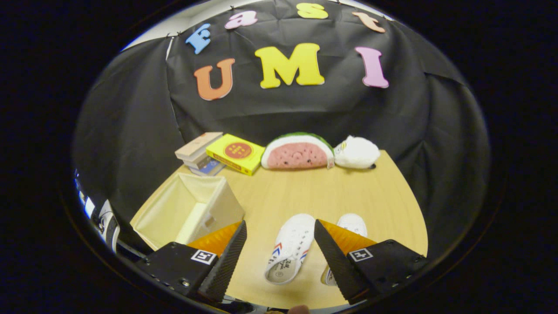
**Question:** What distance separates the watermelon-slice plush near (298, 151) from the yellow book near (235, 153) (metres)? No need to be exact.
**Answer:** Somewhere around 0.28 m.

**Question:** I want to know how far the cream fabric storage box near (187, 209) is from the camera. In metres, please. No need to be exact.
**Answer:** Somewhere near 0.37 m.

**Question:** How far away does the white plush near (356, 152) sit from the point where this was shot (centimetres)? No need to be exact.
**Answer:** I'd say 48 cm.

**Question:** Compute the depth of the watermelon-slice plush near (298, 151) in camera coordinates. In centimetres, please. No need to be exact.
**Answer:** The camera is 53 cm from the watermelon-slice plush near (298, 151).

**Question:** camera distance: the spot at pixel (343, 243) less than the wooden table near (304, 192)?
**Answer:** Yes

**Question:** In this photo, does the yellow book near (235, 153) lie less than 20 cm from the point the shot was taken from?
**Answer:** No

